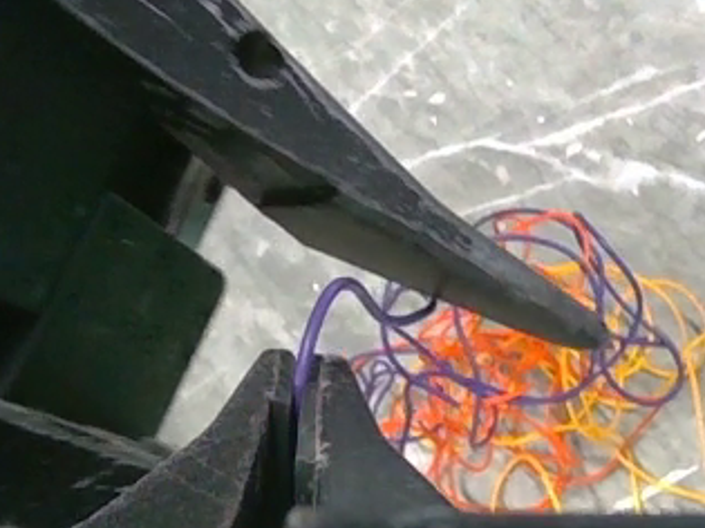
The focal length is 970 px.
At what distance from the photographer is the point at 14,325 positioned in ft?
0.523

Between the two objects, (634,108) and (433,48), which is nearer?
(634,108)

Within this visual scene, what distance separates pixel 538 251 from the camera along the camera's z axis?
0.415m

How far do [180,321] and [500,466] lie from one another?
0.245 metres

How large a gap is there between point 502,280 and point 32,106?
82 mm

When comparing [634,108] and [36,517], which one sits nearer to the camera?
[36,517]

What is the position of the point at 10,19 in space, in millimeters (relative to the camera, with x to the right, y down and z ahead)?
(-49, -35, 139)

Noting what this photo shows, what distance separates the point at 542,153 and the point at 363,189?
27.7 centimetres

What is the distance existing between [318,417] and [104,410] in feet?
0.258

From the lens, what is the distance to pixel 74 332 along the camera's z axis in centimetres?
16.7

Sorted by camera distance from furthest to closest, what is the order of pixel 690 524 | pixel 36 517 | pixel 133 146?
pixel 133 146, pixel 36 517, pixel 690 524

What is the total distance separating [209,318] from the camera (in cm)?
19.9

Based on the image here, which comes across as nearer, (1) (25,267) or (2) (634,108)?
(1) (25,267)

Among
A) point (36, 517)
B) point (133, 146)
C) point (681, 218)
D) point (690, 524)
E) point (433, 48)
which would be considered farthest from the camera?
point (433, 48)

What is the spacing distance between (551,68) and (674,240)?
0.093 m

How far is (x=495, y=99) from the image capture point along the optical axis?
433mm

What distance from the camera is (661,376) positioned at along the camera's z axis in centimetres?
38.9

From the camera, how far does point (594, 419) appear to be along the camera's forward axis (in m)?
0.395

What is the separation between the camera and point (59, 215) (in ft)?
0.511

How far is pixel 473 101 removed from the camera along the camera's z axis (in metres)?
0.437

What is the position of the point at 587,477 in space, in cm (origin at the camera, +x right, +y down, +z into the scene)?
(9.5, 8.6, 39.2)

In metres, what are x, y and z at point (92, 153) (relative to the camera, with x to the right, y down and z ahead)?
(-0.042, -0.018, 0.158)
